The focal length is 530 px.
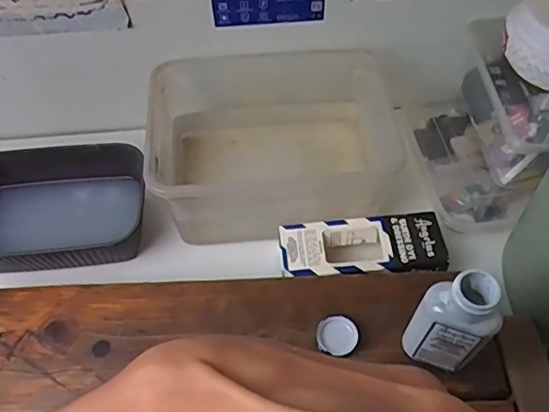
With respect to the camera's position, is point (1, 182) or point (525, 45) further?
point (1, 182)

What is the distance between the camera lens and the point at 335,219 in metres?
0.47

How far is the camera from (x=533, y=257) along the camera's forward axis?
1.335 ft

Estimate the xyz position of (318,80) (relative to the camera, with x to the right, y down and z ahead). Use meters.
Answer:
(0.043, -0.124, 0.521)

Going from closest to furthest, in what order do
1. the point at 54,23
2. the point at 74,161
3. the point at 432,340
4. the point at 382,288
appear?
the point at 432,340, the point at 382,288, the point at 54,23, the point at 74,161

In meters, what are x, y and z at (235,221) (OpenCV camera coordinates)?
(-0.034, 0.014, 0.470)

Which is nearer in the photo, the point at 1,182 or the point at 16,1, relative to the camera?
the point at 16,1

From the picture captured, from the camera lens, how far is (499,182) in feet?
1.59

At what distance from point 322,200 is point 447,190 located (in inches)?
5.21

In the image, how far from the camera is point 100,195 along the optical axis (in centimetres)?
52.7

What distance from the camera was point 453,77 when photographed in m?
0.54

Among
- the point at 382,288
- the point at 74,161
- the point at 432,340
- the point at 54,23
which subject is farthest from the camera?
the point at 74,161

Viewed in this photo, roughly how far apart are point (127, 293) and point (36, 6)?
0.26 metres

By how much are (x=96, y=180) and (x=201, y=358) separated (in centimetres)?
37.7

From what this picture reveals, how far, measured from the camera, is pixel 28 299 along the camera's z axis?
0.42m

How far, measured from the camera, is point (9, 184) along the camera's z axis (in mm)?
515

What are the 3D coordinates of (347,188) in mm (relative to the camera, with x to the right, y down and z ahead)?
(63, -15, 456)

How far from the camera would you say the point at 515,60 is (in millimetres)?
436

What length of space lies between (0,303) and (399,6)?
0.42m

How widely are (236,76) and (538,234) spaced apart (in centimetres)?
30.8

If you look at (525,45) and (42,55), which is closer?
(525,45)

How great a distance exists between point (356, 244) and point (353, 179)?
60 mm

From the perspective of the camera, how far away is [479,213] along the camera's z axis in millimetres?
499
